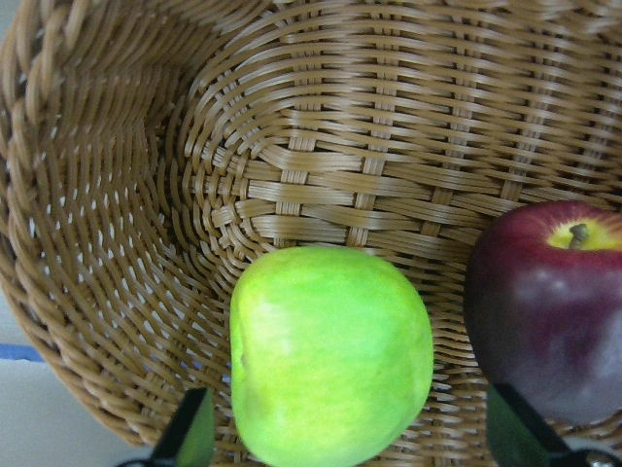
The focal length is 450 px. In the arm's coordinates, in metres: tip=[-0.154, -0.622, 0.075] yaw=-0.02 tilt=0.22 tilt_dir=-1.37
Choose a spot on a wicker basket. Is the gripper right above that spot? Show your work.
Wicker basket: pixel (185, 138)
Spot straight below the gripper: (346, 397)
Offset right in the image ≈ -0.062 m
Offset up in the image ≈ 0.085 m
Image right, in the arm's axes = (cos(yaw), sin(yaw)) = (cos(-0.02), sin(-0.02)) = (1.000, -0.020)
Image up, in the arm's axes = (-sin(yaw), cos(yaw)) = (0.020, 1.000)
Move = offset right * image right + offset up * image up = -0.062 * (1.000, -0.020) + 0.085 * (0.020, 1.000) = (-0.060, 0.086) m
Goal = tip + move = (-0.154, -0.622) + (-0.060, 0.086) = (-0.214, -0.536) m
Length of the move = sqrt((-0.060)^2 + 0.086^2) = 0.105 m
Lined up (within 0.02 m)? 0.105 >= 0.02, so no
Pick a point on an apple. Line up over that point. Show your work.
Apple: pixel (333, 352)
Spot straight below the gripper: (346, 397)
Offset right in the image ≈ -0.004 m
Offset up in the image ≈ 0.019 m
Image right, in the arm's axes = (cos(yaw), sin(yaw)) = (cos(-0.02), sin(-0.02)) = (1.000, -0.020)
Image up, in the arm's axes = (-sin(yaw), cos(yaw)) = (0.020, 1.000)
Move = offset right * image right + offset up * image up = -0.004 * (1.000, -0.020) + 0.019 * (0.020, 1.000) = (-0.004, 0.019) m
Goal = tip + move = (-0.154, -0.622) + (-0.004, 0.019) = (-0.158, -0.603) m
Length of the move = sqrt((-0.004)^2 + 0.019^2) = 0.019 m
Already lined up (within 0.02 m)? 0.019 < 0.02, so yes
